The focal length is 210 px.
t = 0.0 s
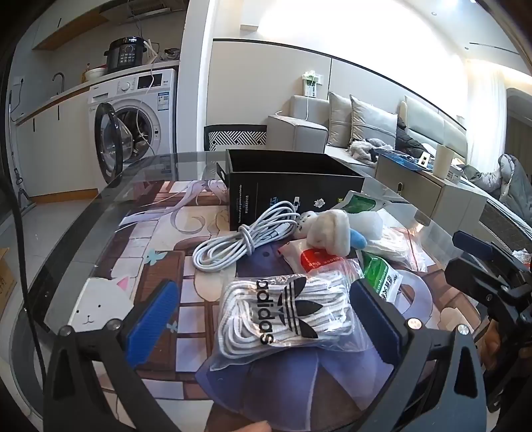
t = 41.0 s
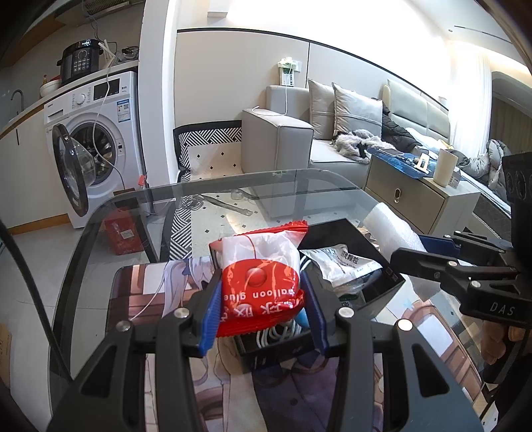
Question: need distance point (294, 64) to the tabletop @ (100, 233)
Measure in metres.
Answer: 1.619 m

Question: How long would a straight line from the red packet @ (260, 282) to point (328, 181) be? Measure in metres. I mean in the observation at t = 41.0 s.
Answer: I'd say 0.552 m.

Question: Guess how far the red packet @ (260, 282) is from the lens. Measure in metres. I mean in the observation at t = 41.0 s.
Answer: Maybe 0.104 m.

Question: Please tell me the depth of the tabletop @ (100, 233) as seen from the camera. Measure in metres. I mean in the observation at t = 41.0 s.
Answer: Maybe 0.307 m.

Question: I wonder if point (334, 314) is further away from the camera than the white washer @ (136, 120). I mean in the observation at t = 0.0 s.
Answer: No.

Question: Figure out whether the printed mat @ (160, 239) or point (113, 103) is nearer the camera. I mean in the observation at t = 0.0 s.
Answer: The closer one is the printed mat @ (160, 239).

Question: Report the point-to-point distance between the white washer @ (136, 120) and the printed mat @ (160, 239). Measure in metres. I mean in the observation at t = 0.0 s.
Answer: 1.124 m or so.

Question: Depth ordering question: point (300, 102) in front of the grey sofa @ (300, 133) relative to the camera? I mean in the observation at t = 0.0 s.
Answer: No.

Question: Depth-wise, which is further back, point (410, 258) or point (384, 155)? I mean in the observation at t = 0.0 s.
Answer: Point (384, 155) sits farther back.

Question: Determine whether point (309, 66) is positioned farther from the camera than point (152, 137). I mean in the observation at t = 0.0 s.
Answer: Yes.

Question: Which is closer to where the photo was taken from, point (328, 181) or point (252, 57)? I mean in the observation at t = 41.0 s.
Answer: The nearer one is point (328, 181).

